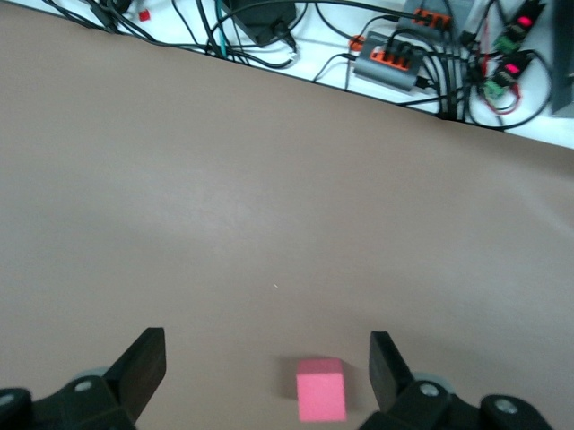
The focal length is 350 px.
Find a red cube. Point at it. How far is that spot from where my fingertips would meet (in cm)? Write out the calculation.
Where the fingertips would meet: at (268, 350), depth ≈ 16.4 cm
Red cube: at (321, 389), depth ≈ 44.7 cm
Ahead = object depth − fingertip depth = 44.7 − 16.4 = 28.3 cm
Right of the fingertips ≈ 5.1 cm
Down from the fingertips ≈ 15.8 cm
Straight-line distance = √(ahead² + right² + down²) = √(28.3² + 5.1² + 15.8²) = 32.8 cm
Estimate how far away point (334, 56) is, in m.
0.550
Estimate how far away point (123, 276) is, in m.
0.548
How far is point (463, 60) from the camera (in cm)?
51.4
